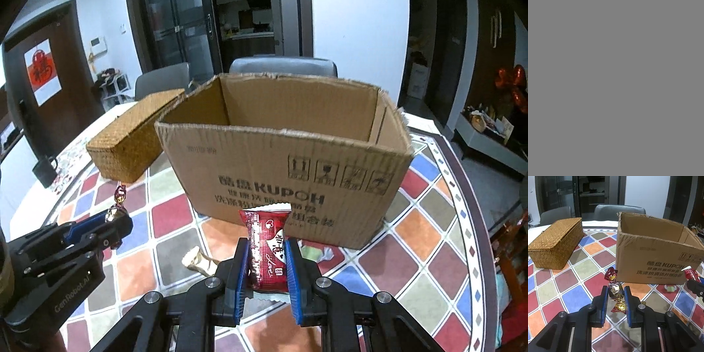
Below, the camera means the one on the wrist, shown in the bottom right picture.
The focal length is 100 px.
Compute the depth of the green candy located at <670, 288> in camera coordinates. (in centimeters) Roughly is fine.
Answer: 24
Estimate the distance from the camera to the spot at <563, 199>. (in centimeters) Roughly is fine.
Answer: 214
I want to know how far the red packet located at <690, 273> is from the camera. (in centimeters) Roughly is fine.
Answer: 12
Who's farther from the camera here, the lidded wicker basket located at <555, 246> or the spot at <664, 190>?
Answer: spot at <664, 190>
